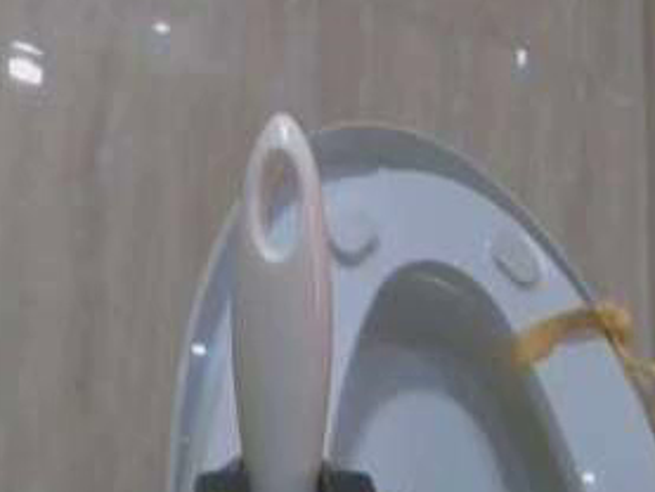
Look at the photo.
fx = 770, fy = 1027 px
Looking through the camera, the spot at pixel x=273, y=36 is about eighty-five centimetres away.
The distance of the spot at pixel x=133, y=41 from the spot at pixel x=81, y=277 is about twenty centimetres.
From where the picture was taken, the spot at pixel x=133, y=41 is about seventy-eight centimetres away.
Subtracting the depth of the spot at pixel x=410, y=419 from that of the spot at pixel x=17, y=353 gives ten centimetres.
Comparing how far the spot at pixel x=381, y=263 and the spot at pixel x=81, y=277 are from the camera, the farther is the spot at pixel x=81, y=277.
